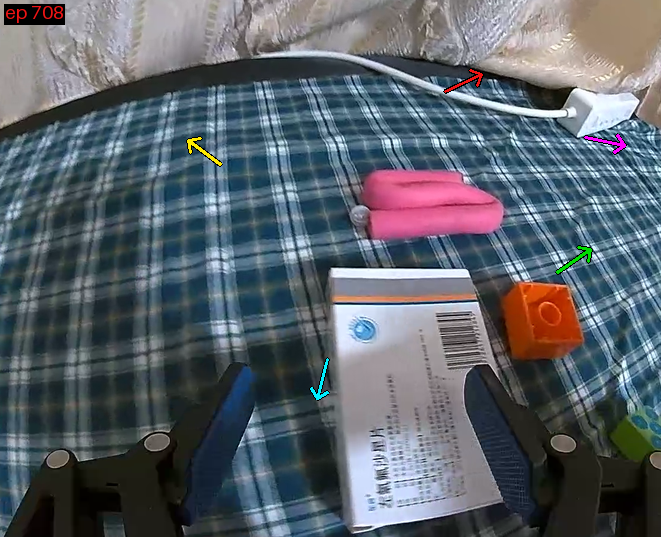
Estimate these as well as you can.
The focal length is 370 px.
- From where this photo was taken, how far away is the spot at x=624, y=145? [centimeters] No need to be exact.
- ~30 centimeters.
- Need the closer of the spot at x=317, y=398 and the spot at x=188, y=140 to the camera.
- The spot at x=317, y=398.
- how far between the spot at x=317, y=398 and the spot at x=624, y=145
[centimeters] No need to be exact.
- ~42 centimeters.
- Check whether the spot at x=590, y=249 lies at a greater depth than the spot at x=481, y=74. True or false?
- False.
